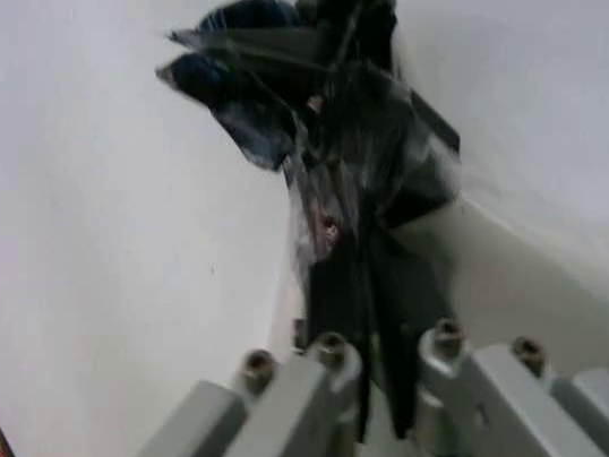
Prompt: Hey, which is nearer the camera, the knot near column 315, row 75 or pixel column 214, row 363?
Response: the knot near column 315, row 75

Prompt: From the camera's viewpoint, is pixel column 582, row 328 closer in than pixel column 182, row 158? Answer yes or no.
Response: yes

Prompt: Camera-to-pixel column 6, row 60 range? Give it in inches.
Response: 12.3 inches

Prompt: How far does pixel column 35, row 3 lie from the point of view of this shot? Give it in inches.
Response: 10.7 inches

Prompt: dist pixel column 182, row 158 to the knot near column 315, row 75? Give it in inches.
Response: 5.8 inches

